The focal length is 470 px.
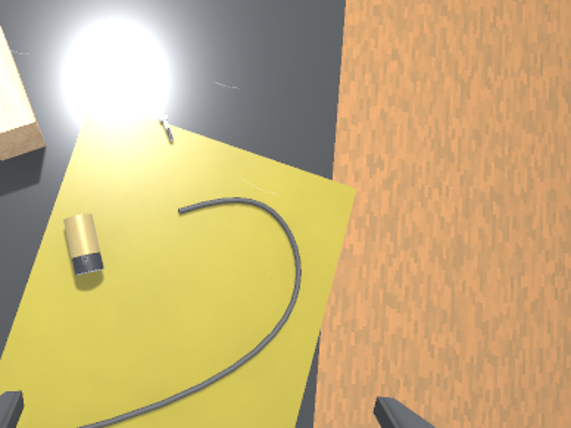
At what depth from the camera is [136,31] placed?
44.4 centimetres

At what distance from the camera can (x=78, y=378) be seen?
374mm

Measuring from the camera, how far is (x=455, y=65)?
1439 millimetres

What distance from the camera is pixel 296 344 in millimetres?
453

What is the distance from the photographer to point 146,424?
1.279ft

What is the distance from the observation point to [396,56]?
1.38 metres

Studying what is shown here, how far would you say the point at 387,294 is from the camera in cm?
126.3

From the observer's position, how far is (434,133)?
54.47 inches
